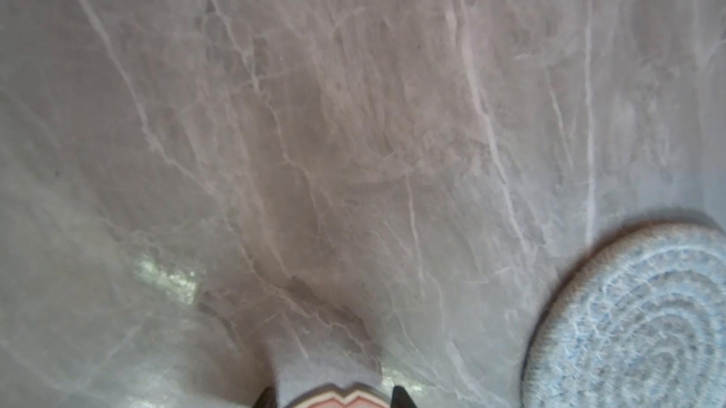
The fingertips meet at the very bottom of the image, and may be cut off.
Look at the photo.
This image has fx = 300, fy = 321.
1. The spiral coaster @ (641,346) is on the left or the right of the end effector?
Hmm, right.
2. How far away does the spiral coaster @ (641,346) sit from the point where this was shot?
11.4cm or so.
